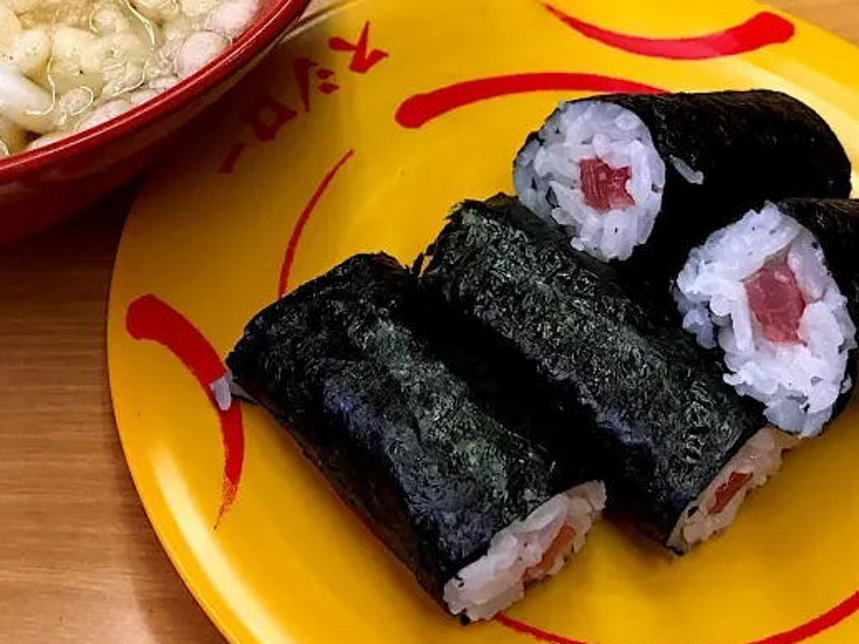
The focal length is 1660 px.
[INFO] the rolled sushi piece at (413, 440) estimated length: 4.7 centimeters
